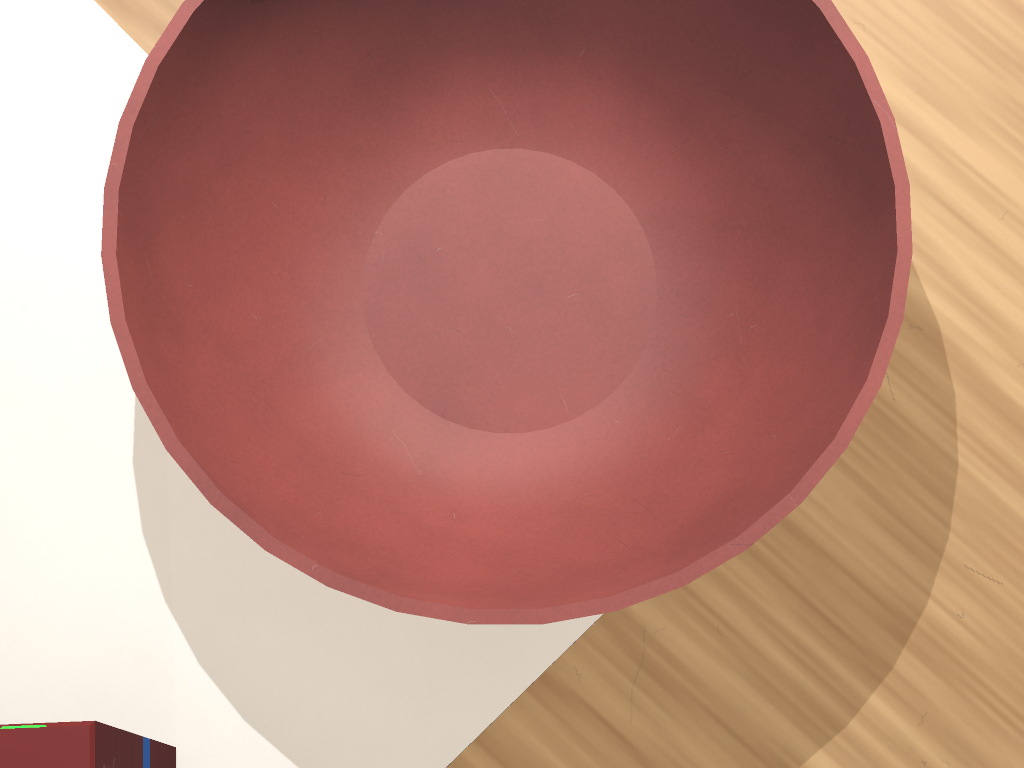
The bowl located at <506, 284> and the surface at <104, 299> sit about 9 cm from each other.
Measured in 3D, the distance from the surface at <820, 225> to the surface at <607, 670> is 11 cm.
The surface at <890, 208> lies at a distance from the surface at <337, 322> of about 13 cm.
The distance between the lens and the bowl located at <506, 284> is 48 cm.
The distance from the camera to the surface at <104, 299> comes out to 48 cm.
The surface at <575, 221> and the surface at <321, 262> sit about 6 cm from each other.
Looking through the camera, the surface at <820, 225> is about 45 cm away.
